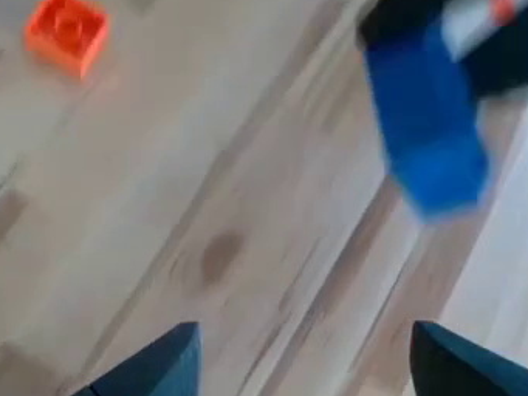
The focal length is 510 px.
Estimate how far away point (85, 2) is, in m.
0.261
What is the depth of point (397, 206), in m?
0.349
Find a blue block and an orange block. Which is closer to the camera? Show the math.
Blue block: pixel (425, 102), depth: about 16.5 cm
Orange block: pixel (65, 31), depth: about 26.0 cm
Compare the depths: 16.5 < 26.0
Closer to the camera: blue block
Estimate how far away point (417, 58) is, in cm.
16.8
